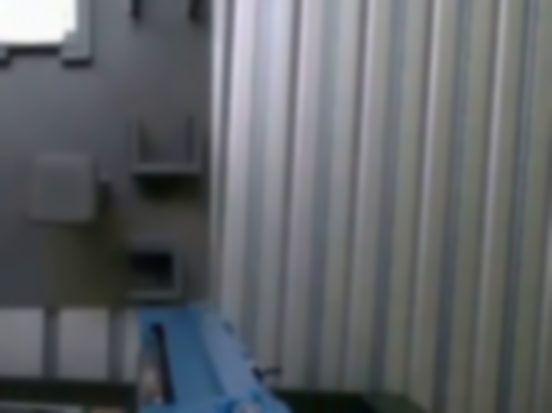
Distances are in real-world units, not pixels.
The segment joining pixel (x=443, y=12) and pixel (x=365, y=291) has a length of 17.2cm.
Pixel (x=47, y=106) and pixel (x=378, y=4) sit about 20.5cm from each other.
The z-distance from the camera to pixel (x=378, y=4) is 47.8cm.
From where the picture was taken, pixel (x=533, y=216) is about 49.6cm away.
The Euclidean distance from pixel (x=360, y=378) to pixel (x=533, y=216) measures 14.3cm.
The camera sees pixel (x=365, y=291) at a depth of 47.8cm.
